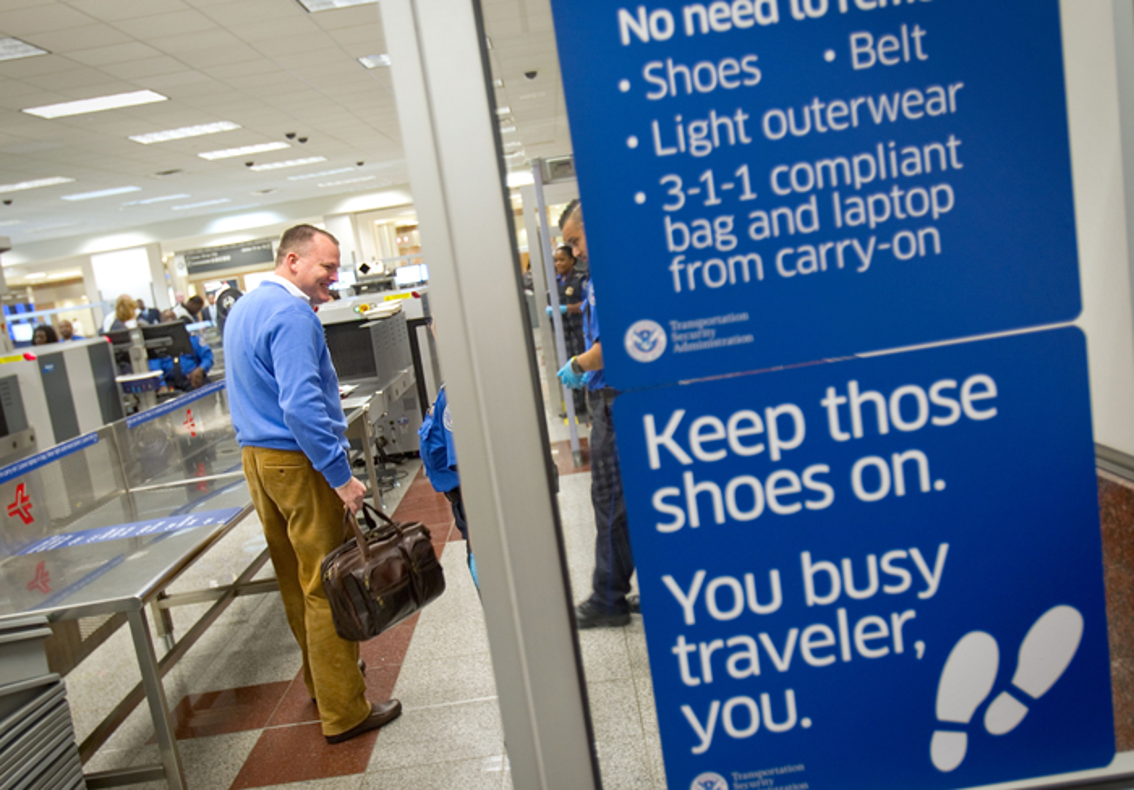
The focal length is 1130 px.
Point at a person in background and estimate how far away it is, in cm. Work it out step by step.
Position in the image: (302, 463)
Edges: (287, 230), (336, 740)
Size in pixels = √((336 - 287)² + (740 - 230)²) = 512 px
Actual size ≈ 173.8 cm
Distance from the camera = focal length · actual size / size in pixels = 1130 · 173.8 / 512 = 383.6 cm
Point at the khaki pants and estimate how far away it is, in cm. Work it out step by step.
Position in the image: (300, 580)
Edges: (277, 450), (345, 729)
Size in pixels = √((345 - 277)² + (729 - 450)²) = 287 px
Actual size ≈ 99.4 cm
Distance from the camera = focal length · actual size / size in pixels = 1130 · 99.4 / 287 = 391.4 cm
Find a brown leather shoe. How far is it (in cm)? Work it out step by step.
Position in the image: (371, 721)
Edges: (328, 742), (400, 703)
Size in pixels = √((400 - 328)² + (742 - 703)²) = 82 px
Actual size ≈ 29.6 cm
Distance from the camera = focal length · actual size / size in pixels = 1130 · 29.6 / 82 = 407.9 cm
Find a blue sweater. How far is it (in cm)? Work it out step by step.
Position in the image: (284, 381)
Edges: (251, 292), (331, 486)
Size in pixels = √((331 - 251)² + (486 - 292)²) = 210 px
Actual size ≈ 69.0 cm
Distance from the camera = focal length · actual size / size in pixels = 1130 · 69.0 / 210 = 371.3 cm
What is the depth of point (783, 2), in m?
1.925
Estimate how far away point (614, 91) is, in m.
1.923
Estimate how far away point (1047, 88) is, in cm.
193.7
